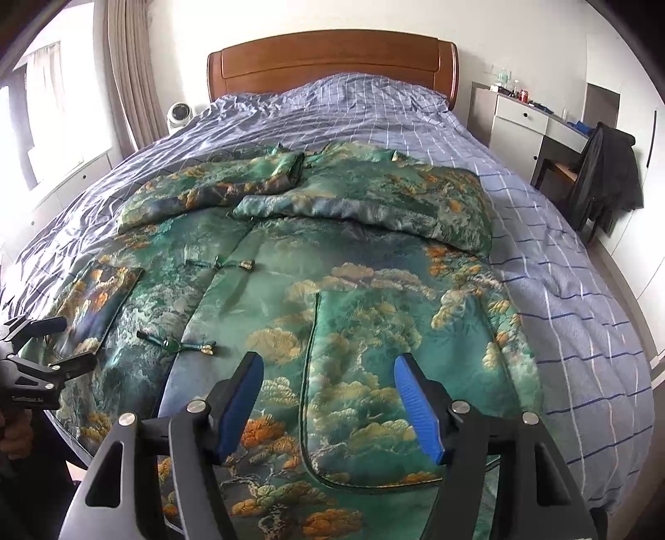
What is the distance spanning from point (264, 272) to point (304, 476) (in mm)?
165

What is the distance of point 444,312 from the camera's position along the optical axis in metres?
0.178

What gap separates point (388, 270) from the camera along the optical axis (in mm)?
219

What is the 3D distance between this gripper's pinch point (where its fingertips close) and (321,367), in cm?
3.1

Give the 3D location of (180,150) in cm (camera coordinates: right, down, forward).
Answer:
(-52.6, -48.7, 71.1)

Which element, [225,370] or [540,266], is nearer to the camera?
[225,370]

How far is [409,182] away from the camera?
0.311 metres

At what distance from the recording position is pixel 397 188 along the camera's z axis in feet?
0.979

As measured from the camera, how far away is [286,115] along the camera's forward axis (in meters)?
1.018

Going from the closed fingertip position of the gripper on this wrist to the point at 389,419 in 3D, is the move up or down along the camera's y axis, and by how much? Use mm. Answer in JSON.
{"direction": "down", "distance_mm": 41}

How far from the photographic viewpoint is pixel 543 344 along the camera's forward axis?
17.5 centimetres

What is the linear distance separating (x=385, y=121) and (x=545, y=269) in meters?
0.874

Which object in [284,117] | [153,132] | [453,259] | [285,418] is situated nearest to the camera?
[285,418]

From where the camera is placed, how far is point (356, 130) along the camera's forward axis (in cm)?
69.6

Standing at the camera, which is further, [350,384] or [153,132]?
[153,132]

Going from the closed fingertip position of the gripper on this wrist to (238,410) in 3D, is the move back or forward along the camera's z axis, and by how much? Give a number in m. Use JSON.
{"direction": "back", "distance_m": 0.051}

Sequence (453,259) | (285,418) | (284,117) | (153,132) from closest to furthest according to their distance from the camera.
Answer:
(285,418) → (453,259) → (284,117) → (153,132)

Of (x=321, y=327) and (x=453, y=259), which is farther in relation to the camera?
(x=453, y=259)

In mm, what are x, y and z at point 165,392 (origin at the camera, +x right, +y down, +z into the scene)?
(-116, 76, 145)

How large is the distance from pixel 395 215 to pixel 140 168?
882mm

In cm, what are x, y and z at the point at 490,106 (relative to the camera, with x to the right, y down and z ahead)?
(103.1, -114.0, 106.1)

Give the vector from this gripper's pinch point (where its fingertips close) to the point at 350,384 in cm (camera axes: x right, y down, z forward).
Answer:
(1.3, 2.4, 1.9)

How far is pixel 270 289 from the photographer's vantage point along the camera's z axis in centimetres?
20.5

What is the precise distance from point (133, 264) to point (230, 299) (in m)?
0.168

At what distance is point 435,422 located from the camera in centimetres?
6.5

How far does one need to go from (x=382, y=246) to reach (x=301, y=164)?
237 mm

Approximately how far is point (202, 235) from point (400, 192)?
0.243 m
